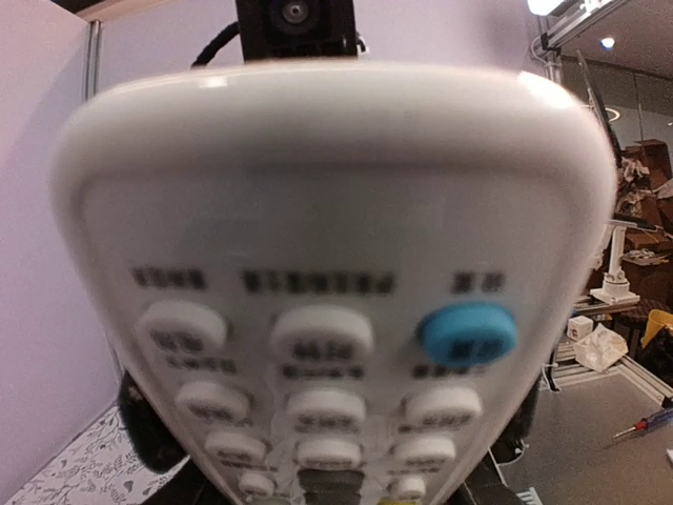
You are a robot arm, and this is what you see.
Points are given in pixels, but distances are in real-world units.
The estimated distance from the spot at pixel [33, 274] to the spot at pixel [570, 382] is 1.159 metres.
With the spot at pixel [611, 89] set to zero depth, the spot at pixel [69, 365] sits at -2.626 metres.
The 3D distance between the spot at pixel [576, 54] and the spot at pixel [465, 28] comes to 0.236 metres.
